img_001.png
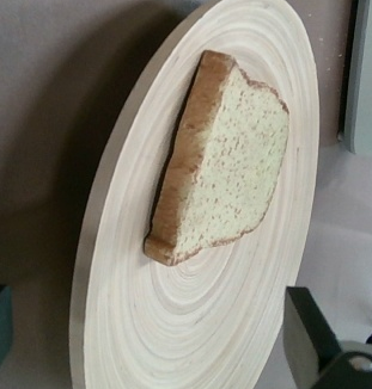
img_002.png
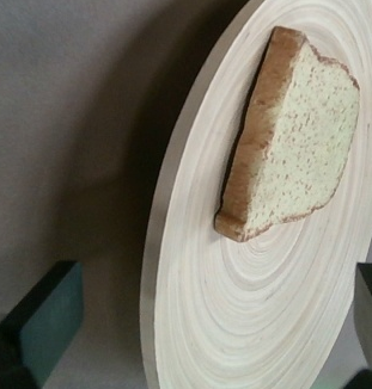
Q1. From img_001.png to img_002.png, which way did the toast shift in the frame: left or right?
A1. right

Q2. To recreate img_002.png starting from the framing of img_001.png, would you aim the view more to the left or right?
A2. left

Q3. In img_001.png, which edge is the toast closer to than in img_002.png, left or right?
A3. left

